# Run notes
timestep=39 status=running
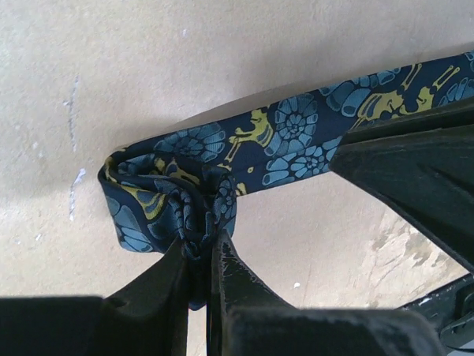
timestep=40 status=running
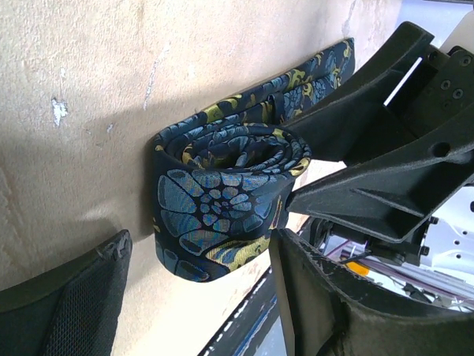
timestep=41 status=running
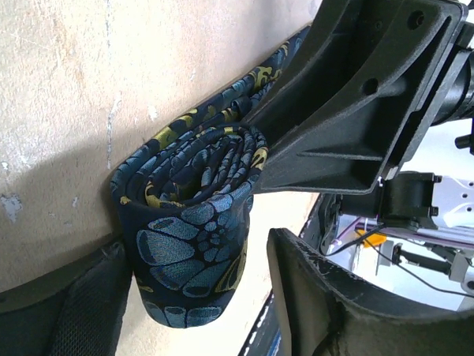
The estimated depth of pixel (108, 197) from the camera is 134 millimeters.
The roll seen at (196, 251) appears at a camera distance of 124 millimeters.
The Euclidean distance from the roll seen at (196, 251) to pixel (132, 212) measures 27 millimeters.
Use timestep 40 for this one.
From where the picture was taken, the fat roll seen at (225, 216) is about 140 millimeters away.
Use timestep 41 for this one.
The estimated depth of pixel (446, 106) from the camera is 202 millimeters.
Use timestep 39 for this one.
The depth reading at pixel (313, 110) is 192 millimeters.
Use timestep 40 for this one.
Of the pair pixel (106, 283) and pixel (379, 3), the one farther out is pixel (379, 3).
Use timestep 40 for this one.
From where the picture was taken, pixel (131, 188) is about 150 millimeters away.
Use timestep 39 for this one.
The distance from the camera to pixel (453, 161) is 122 millimeters.
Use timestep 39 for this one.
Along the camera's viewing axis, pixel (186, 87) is 170 millimeters out.
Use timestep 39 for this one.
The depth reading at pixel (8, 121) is 146 millimeters.
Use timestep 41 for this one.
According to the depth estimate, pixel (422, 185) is 489 millimeters from the camera.
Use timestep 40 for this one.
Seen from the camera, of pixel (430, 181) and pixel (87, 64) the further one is pixel (430, 181).
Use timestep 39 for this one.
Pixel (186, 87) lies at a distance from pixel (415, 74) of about 140 millimeters.
